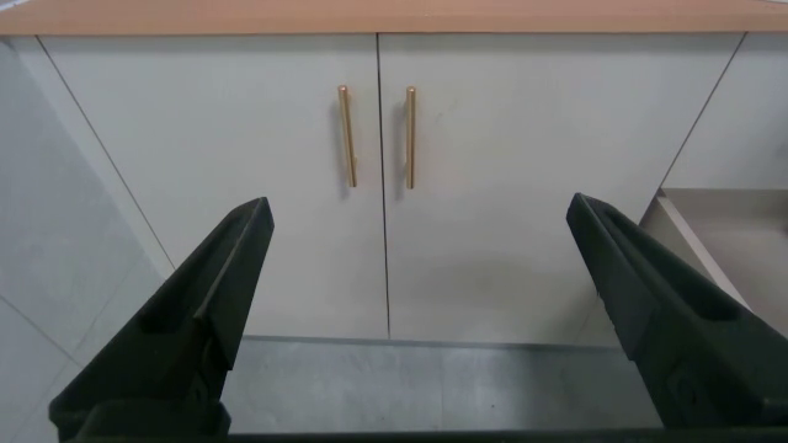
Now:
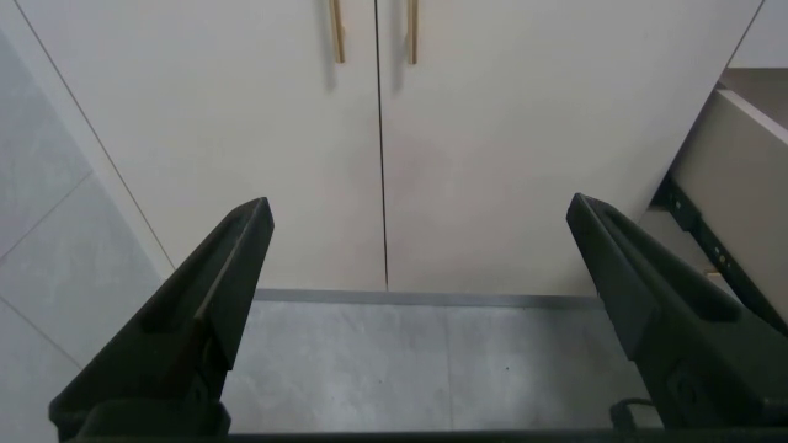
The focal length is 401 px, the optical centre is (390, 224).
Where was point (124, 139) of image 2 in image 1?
[172, 228]
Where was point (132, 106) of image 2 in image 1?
[180, 206]
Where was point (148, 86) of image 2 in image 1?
[195, 193]
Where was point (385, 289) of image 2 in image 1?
[388, 337]
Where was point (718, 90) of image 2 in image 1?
[658, 197]
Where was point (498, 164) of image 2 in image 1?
[482, 250]
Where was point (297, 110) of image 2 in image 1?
[316, 211]
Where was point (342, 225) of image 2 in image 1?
[352, 291]
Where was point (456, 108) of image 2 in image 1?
[446, 212]
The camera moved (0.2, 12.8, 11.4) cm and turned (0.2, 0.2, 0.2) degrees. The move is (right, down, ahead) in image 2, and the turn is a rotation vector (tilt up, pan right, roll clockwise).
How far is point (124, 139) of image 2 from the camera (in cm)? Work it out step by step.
In image 1: (172, 228)
Lens distortion: small
Corrected for the turn = (172, 228) rotated by (-0.2, -0.2, -0.2) degrees = (170, 230)
Shift in y = 230 - 139 = 91 px
Pixels from centre = 230 - 224 = 6 px
Depth = (focal length * move down - pixels from centre * move ahead) / shift = (401 * 12.8 - 6 * 11.4) / 91 = (5132.8 - 68.4) / 91 = 5064.4 / 91 = 55.7 cm
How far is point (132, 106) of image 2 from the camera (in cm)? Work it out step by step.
In image 1: (180, 206)
Lens distortion: small
Corrected for the turn = (180, 206) rotated by (-0.2, -0.2, -0.2) degrees = (178, 208)
Shift in y = 208 - 106 = 102 px
Pixels from centre = 208 - 224 = -16 px
Depth = (focal length * move down - pixels from centre * move ahead) / shift = (401 * 12.8 - (-16) * 11.4) / 102 = (5132.8 - (-182.4)) / 102 = 5315.2 / 102 = 52.1 cm
